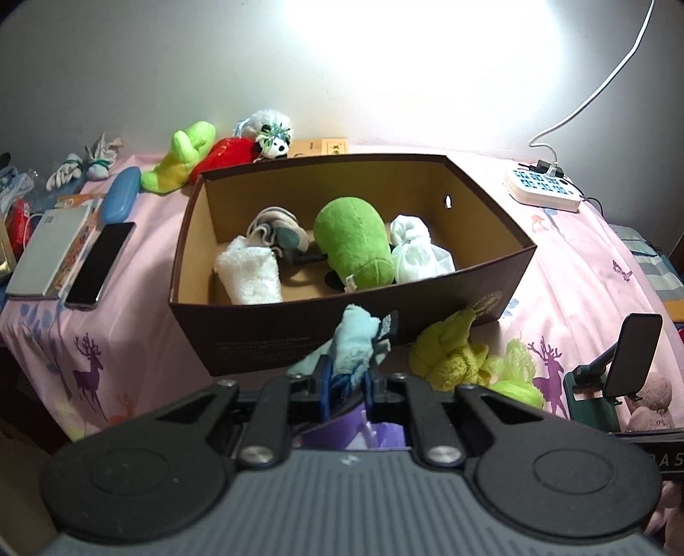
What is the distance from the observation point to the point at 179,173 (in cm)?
49.6

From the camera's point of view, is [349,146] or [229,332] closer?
[229,332]

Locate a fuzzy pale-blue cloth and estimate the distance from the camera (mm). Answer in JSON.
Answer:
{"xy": [355, 338], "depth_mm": 143}

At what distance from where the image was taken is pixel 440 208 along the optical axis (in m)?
0.440

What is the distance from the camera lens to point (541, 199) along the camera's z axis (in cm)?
53.3

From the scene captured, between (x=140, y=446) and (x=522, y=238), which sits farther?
(x=522, y=238)

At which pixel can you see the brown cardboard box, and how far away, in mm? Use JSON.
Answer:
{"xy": [265, 338], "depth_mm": 241}

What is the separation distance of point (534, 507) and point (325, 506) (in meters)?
0.037

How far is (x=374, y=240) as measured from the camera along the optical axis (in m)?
0.340

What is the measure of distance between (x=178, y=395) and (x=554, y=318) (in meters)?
0.441

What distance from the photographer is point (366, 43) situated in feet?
1.638

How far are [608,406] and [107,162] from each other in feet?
3.364

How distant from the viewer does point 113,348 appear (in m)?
0.309

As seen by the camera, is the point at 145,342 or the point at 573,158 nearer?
the point at 145,342

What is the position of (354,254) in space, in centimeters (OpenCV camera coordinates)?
(0.2, -3.2, 33.0)

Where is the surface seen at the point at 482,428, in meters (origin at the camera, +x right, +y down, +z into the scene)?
(0.032, 0.035, 0.068)

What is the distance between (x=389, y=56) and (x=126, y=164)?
65.0cm

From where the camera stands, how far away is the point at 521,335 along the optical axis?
33.3cm

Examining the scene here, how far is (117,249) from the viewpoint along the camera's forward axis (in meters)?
0.392
